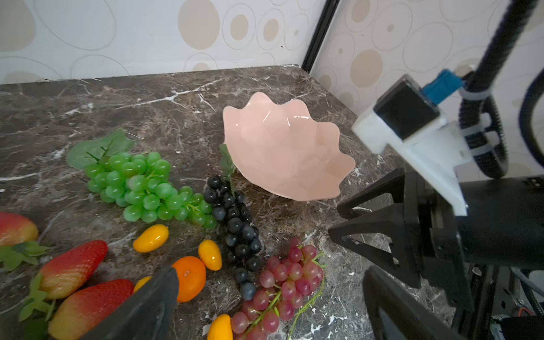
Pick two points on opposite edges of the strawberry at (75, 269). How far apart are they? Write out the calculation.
Actual span ≈ 3.5 cm
Edge pixels: (63, 253), (84, 282)
Apparent span = √((84 - 63)² + (282 - 253)²) = 36 px
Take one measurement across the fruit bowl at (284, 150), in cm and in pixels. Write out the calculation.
Actual span ≈ 24.2 cm
Edge pixels: (223, 114), (345, 176)
Apparent span = √((345 - 223)² + (176 - 114)²) = 137 px
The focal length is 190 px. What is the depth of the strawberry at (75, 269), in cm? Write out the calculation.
Depth = focal length × actual span / apparent span = 190 × 3.5 / 36 = 18.5 cm
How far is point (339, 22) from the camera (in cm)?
63.8
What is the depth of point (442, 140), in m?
0.13
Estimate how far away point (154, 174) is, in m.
0.26
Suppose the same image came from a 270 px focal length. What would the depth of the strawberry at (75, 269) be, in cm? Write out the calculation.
Depth = focal length × actual span / apparent span = 270 × 3.5 / 36 = 26.2 cm
